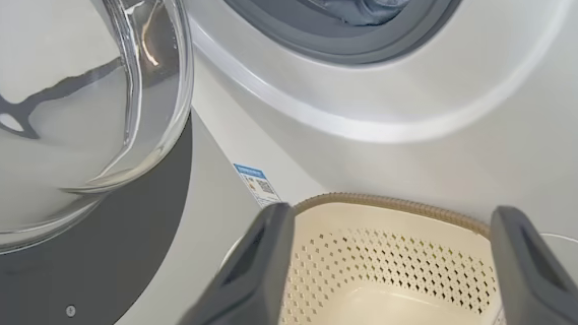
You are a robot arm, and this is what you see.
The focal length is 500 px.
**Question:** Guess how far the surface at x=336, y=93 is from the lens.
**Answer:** About 49.9 centimetres

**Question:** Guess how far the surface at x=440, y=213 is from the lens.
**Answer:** About 47.7 centimetres

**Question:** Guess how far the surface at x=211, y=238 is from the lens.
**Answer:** About 82.3 centimetres

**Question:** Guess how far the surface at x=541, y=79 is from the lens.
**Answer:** About 30.9 centimetres

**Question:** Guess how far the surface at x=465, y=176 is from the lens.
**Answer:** About 42.9 centimetres

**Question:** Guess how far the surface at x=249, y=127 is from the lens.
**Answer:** About 63.3 centimetres

